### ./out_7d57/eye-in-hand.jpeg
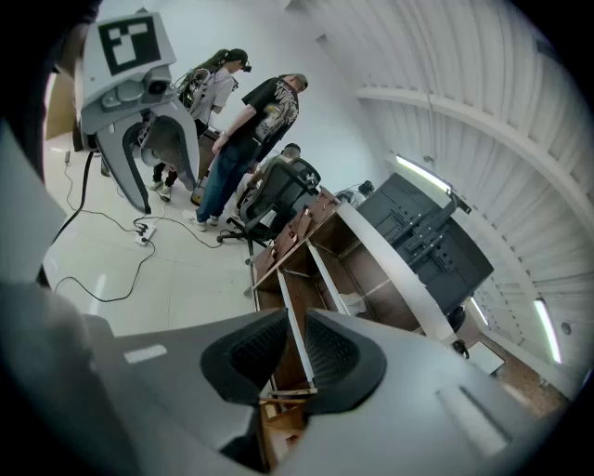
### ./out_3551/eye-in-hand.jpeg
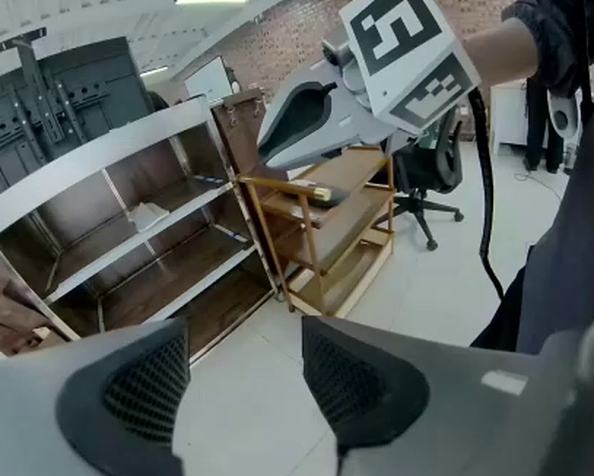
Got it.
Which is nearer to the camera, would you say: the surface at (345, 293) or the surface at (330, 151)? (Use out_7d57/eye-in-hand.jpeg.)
the surface at (345, 293)
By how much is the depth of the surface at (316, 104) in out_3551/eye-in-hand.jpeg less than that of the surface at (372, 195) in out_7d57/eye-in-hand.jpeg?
1.05 metres
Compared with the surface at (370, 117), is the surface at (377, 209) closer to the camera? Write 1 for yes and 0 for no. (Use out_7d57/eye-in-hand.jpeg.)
1
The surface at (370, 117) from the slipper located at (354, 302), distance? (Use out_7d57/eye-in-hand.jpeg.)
about 3.25 metres
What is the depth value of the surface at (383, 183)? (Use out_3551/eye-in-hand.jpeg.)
about 1.31 metres
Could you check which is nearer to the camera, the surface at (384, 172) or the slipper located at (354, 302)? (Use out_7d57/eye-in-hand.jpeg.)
the slipper located at (354, 302)
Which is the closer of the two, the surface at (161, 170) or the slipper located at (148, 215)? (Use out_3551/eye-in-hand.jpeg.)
the slipper located at (148, 215)
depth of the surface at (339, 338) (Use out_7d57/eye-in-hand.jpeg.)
about 0.07 metres
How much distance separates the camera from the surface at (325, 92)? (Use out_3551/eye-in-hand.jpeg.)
about 0.18 metres
